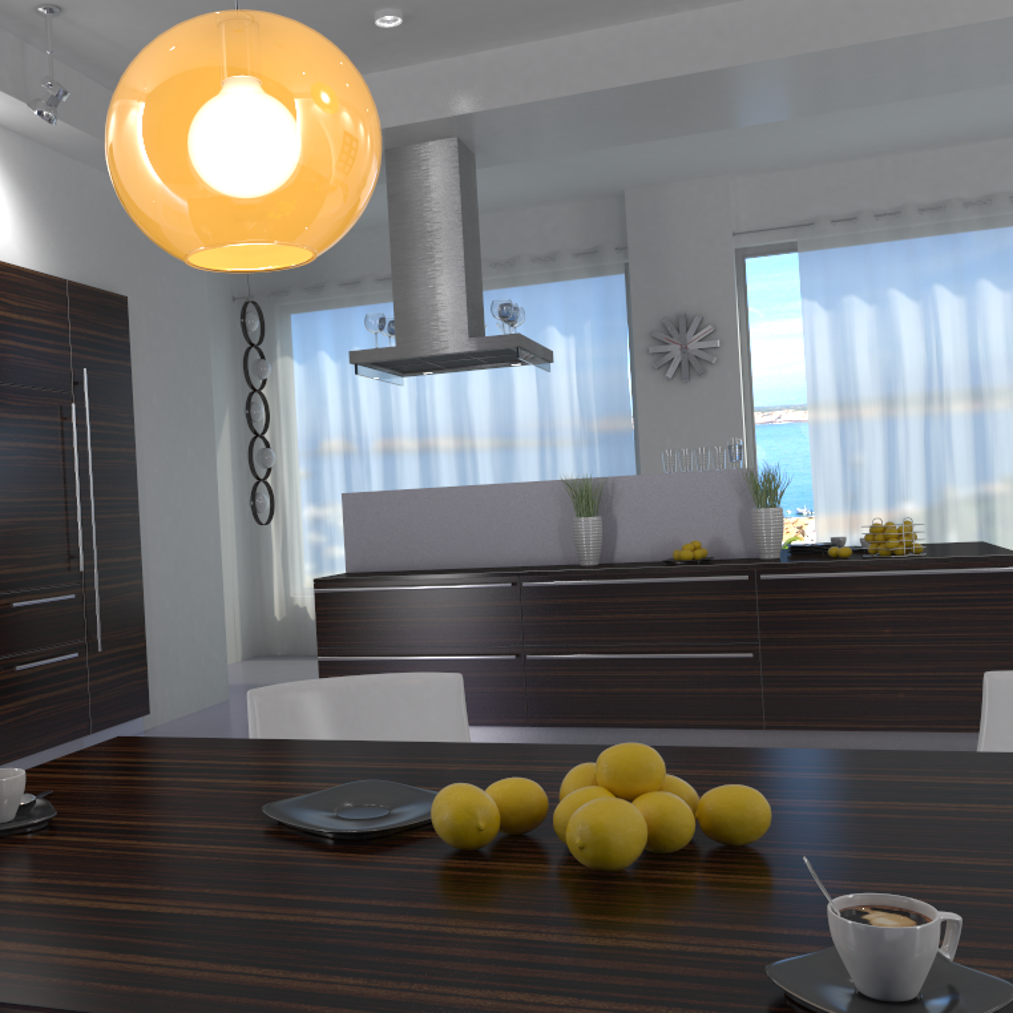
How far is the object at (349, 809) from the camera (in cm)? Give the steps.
Endpoints: (264, 813), (436, 794)
Actual size: about 23.0 cm
Apparent size = sqrt((436 - 264)^2 + (813 - 794)^2) = 173 px
Focal length: about 1180 px
Distance from the camera = focal length * actual size / apparent size = 1180 * 23.0 / 173 = 156.9 cm
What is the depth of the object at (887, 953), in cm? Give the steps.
Endpoints: (829, 928), (962, 928)
Actual size: about 10.5 cm
Apparent size = 962 - 829 = 133 px
Distance from the camera = focal length * actual size / apparent size = 1180 * 10.5 / 133 = 93.2 cm
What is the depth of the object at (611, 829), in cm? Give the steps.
Endpoints: (566, 833), (647, 833)
Actual size: about 8.9 cm
Apparent size = 647 - 566 = 81 px
Distance from the camera = focal length * actual size / apparent size = 1180 * 8.9 / 81 = 129.7 cm
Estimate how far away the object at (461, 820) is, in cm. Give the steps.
Endpoints: (431, 816), (500, 816)
Actual size: about 8.1 cm
Apparent size = 500 - 431 = 69 px
Distance from the camera = focal length * actual size / apparent size = 1180 * 8.1 / 69 = 138.5 cm
